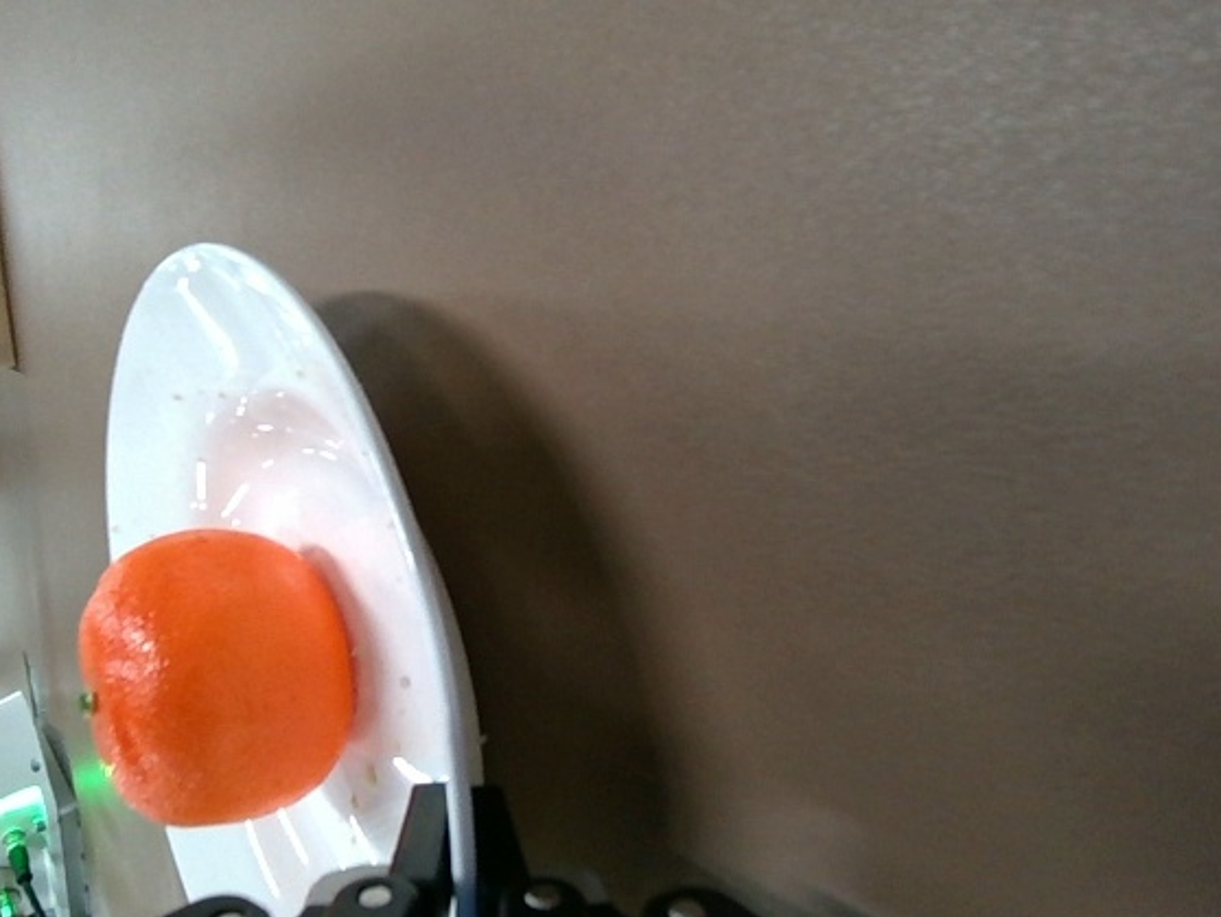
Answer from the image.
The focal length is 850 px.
Before I pick it up, is the orange at [211, 633] wider than 2.5 cm?
1: Yes
2: No
1
I need to know which of the plate at [241, 421] and the orange at [211, 633] is farther from the camera.
1: the plate
2: the orange
1
